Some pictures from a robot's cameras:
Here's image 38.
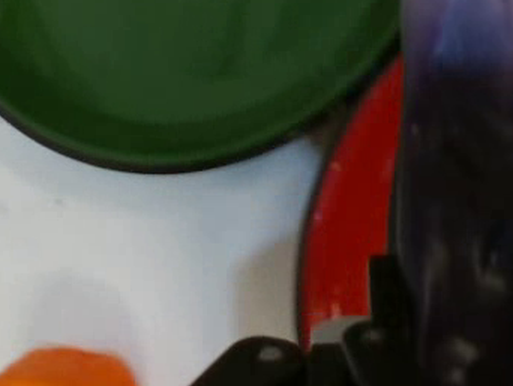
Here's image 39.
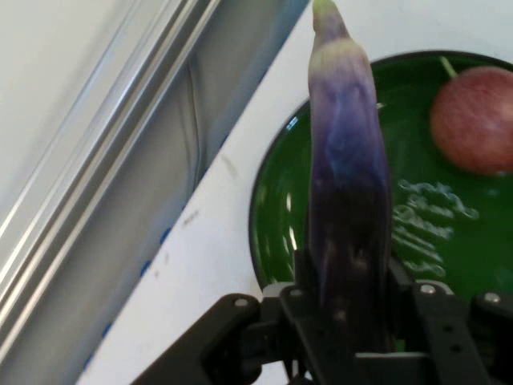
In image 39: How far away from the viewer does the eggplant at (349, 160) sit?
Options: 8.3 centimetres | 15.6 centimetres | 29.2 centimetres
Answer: 15.6 centimetres
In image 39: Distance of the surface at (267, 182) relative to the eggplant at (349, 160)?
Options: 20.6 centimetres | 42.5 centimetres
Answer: 20.6 centimetres
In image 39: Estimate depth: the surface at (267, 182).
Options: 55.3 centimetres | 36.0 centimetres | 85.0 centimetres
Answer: 36.0 centimetres
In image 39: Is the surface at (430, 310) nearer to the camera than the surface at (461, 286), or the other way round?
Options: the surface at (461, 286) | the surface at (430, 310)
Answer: the surface at (430, 310)
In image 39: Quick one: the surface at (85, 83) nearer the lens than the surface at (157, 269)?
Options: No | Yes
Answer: No
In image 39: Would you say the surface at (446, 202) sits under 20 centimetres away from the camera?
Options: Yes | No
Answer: No
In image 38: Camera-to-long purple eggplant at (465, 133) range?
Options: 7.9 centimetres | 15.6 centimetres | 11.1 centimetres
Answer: 15.6 centimetres
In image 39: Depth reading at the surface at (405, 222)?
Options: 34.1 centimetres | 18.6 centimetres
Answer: 34.1 centimetres
